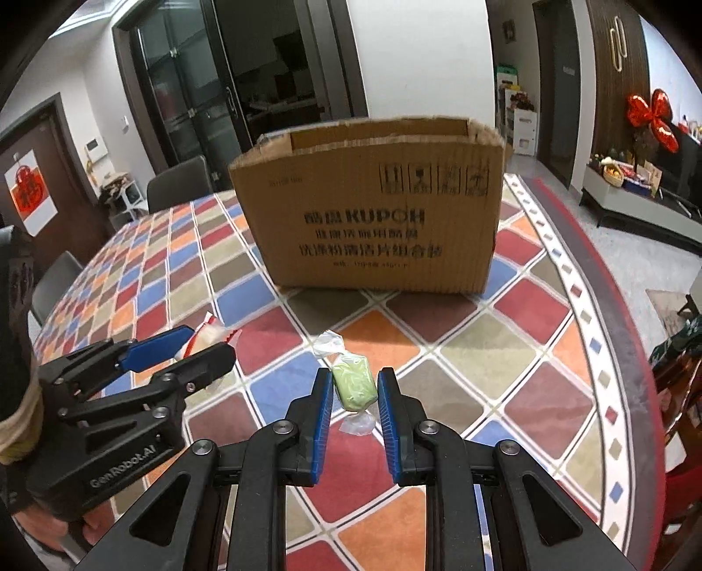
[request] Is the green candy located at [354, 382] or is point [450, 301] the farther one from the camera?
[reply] Point [450, 301].
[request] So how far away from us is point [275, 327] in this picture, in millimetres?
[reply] ~270 mm.
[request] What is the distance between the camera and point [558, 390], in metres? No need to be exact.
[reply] ~0.17 m.
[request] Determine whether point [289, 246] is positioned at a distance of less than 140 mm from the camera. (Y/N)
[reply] N.
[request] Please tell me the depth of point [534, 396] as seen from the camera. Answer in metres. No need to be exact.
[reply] ~0.17 m.
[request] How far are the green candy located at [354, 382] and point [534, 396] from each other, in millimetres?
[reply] ~161 mm.
